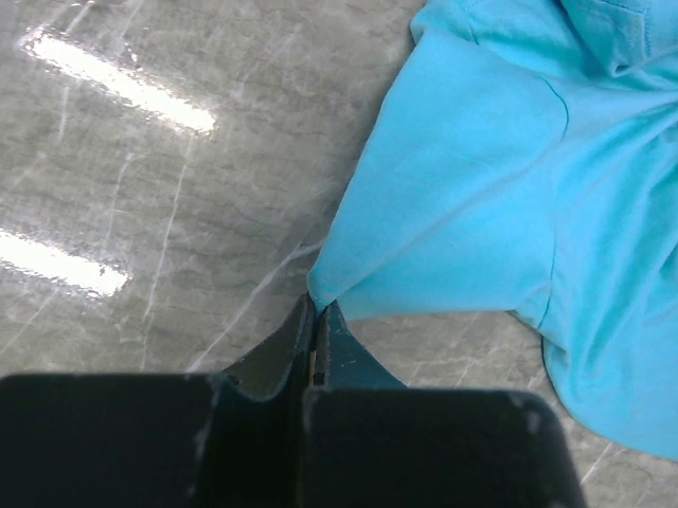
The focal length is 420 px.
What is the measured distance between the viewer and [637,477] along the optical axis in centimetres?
33.2

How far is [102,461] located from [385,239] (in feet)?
0.555

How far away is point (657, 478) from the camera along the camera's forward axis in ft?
1.120

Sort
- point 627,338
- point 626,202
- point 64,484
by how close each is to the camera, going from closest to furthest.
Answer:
point 64,484, point 626,202, point 627,338

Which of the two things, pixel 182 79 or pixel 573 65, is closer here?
pixel 182 79

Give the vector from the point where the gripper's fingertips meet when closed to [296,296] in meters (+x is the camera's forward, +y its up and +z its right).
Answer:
(0.055, -0.002, -0.014)

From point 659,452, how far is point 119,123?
1.440 feet

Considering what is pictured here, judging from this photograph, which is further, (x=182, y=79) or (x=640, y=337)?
(x=640, y=337)

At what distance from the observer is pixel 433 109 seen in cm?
19.8

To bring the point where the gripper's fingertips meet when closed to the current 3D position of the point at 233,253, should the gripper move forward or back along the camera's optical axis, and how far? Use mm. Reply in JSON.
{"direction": "forward", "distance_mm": 41}

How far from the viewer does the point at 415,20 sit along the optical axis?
19.8cm

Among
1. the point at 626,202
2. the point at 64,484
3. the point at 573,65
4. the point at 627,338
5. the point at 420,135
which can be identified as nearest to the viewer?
the point at 64,484

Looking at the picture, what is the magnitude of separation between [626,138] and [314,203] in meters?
0.194

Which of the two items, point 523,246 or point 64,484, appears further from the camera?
point 523,246

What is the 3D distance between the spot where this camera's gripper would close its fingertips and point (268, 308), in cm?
5.9

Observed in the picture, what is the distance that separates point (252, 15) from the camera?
0.175 meters

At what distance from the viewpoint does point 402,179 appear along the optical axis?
19.5 centimetres

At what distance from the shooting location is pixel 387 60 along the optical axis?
0.199m

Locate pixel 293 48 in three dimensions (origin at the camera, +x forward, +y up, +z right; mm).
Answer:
(183, 93, -19)

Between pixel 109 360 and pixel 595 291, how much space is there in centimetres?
28.2

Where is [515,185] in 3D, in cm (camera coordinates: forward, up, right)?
(22.0, 3.8, 9.5)

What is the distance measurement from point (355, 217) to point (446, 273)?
0.062m

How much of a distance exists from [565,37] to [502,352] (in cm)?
18.3

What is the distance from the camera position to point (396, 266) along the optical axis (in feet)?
0.671

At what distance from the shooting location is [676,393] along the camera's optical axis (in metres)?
0.315

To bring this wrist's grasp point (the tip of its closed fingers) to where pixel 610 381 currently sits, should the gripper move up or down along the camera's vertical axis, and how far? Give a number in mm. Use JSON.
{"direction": "down", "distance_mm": 71}

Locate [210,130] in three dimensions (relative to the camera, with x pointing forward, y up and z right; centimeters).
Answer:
(17.8, 5.4, -5.5)
